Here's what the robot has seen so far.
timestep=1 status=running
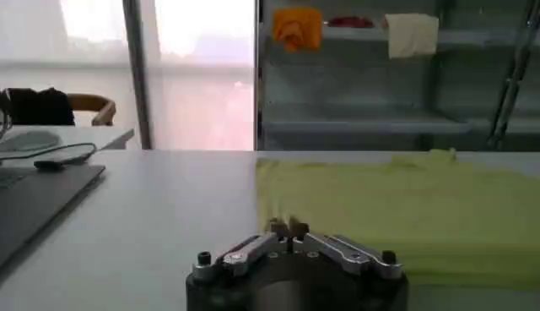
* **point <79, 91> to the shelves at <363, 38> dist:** 1.63 m
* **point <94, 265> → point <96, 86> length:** 1.72 m
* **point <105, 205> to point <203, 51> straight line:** 1.39 m
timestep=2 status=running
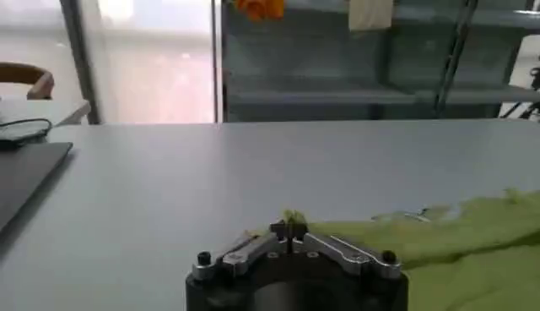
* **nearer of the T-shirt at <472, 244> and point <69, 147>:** the T-shirt at <472, 244>
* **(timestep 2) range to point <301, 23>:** 1.41 m
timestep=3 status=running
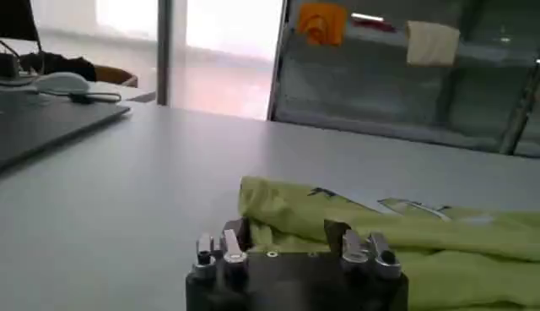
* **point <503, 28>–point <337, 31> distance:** 0.79 m
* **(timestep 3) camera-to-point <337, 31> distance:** 1.07 m
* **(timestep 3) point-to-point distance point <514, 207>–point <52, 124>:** 0.60 m
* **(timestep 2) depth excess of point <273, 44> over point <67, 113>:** 0.83 m
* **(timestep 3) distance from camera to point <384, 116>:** 1.42 m
